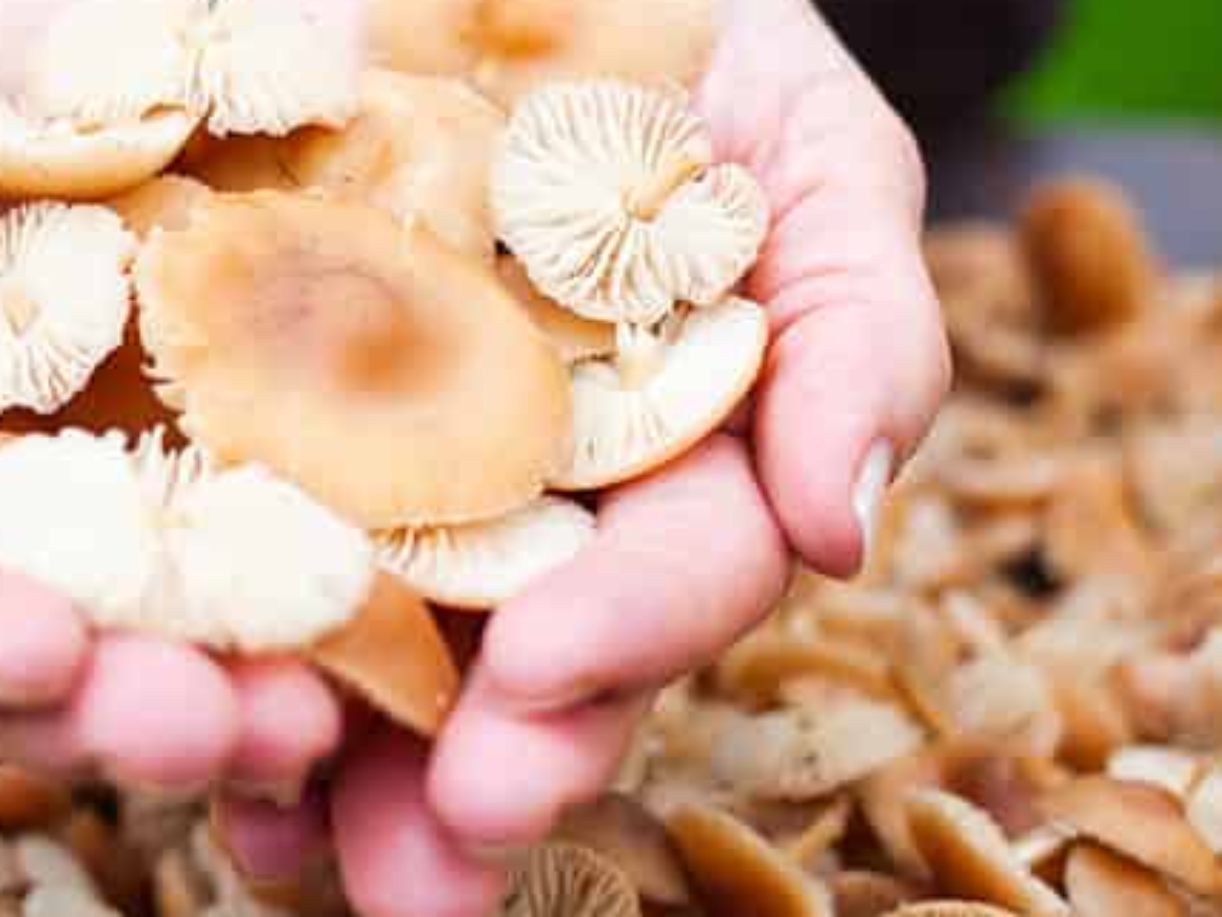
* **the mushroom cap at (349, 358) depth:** 43.2 cm
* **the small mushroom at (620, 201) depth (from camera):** 44.8 cm
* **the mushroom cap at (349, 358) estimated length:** 5.0 cm
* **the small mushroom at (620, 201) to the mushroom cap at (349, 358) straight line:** 3.9 cm
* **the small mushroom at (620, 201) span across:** 3.1 cm
